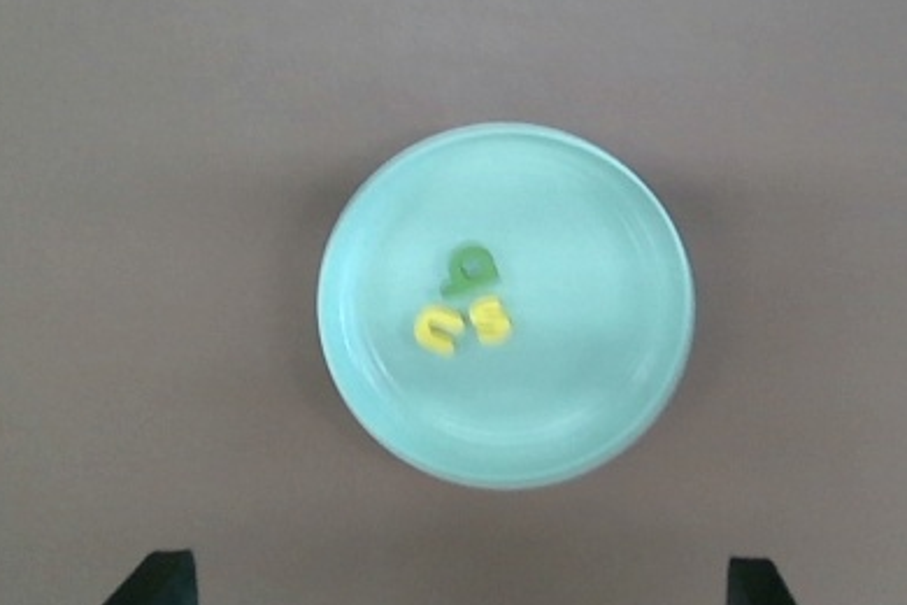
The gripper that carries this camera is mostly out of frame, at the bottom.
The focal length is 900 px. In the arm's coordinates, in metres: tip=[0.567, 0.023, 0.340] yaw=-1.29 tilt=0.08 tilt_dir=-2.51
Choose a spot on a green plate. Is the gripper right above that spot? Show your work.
Green plate: at (573, 371)
Going straight down, the gripper lands at: (488, 244)
Gap right in the image ≈ 0.046 m
Gap up in the image ≈ -0.074 m
Image right, in the arm's axes = (cos(yaw), sin(yaw)) = (cos(-1.29), sin(-1.29)) = (0.277, -0.961)
Image up, in the arm's axes = (-sin(yaw), cos(yaw)) = (0.961, 0.277)
Move = gap right × image right + gap up × image up = 0.046 × (0.277, -0.961) + (-0.074) × (0.961, 0.277) = (-0.058, -0.065) m
New position = tip + move = (0.567, 0.023) + (-0.058, -0.065) = (0.509, -0.042) m
Distance to move = √((-0.058)² + (-0.065)²) = 0.087 m
Lined up (within 0.02 m)? 0.087 ≥ 0.02, so no
